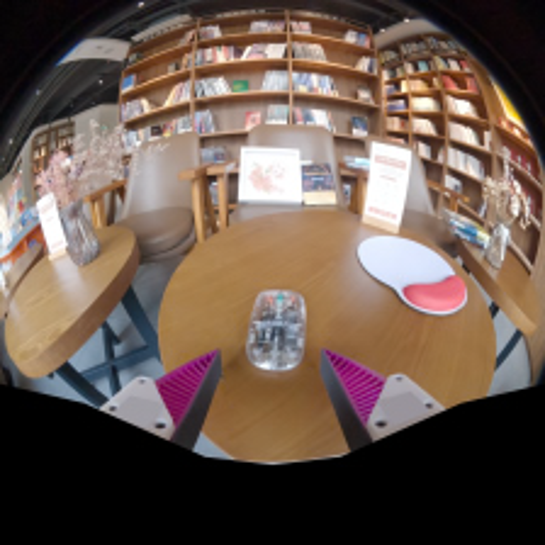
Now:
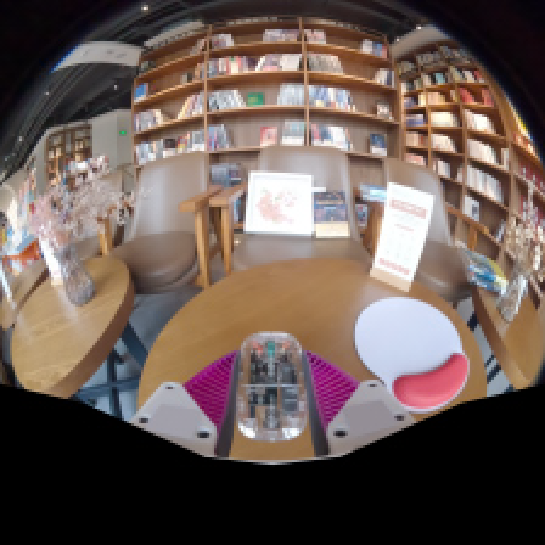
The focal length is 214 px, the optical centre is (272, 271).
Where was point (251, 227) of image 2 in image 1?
[244, 196]
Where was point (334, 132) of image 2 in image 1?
[317, 115]
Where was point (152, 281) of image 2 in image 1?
[152, 247]
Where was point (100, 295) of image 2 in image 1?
[106, 253]
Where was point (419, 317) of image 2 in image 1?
[411, 250]
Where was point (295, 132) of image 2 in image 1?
[279, 116]
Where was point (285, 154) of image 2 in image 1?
[274, 131]
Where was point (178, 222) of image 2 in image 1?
[171, 199]
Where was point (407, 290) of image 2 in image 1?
[396, 232]
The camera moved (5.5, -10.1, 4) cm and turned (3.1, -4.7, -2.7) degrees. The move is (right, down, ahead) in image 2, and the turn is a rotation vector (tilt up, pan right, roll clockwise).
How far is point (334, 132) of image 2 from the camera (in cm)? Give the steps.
In image 1: (317, 115)
Lens distortion: too large to triangulate
Estimated depth ≈ 149.7 cm
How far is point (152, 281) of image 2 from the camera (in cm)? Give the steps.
In image 1: (152, 247)
Lens distortion: too large to triangulate
Estimated depth ≈ 68.7 cm
